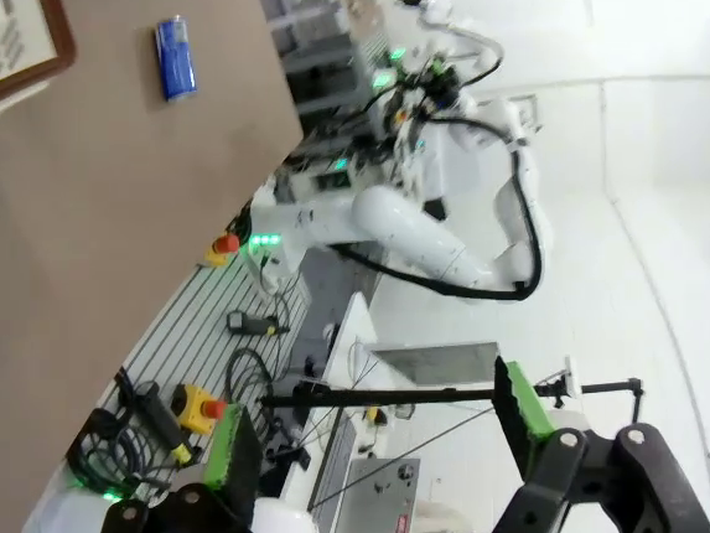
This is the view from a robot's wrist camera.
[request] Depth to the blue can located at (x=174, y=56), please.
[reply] Roughly 0.6 metres.
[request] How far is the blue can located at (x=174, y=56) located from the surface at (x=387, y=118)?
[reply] Roughly 2.3 metres.
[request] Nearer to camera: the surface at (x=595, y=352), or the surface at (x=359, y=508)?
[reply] The surface at (x=359, y=508).
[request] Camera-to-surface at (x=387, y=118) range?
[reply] Roughly 2.8 metres.
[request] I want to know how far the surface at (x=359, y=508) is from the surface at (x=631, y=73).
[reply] Roughly 4.1 metres.
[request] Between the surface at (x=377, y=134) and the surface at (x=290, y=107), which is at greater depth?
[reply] The surface at (x=377, y=134).
